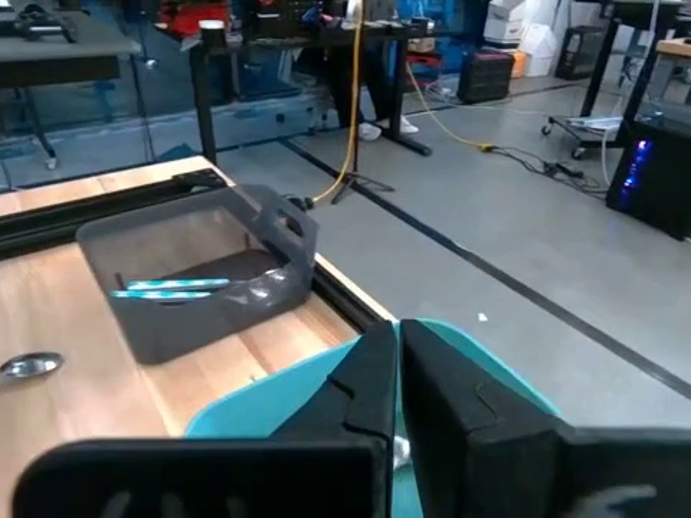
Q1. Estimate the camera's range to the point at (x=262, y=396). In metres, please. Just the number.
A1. 0.293

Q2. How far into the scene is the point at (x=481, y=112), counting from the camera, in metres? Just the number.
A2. 3.944

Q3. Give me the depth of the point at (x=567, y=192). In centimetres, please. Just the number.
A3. 274.8

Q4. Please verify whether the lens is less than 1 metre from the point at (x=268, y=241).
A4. yes

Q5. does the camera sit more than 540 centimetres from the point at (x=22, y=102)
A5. no

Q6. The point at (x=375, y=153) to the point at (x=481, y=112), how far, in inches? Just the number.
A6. 53.4

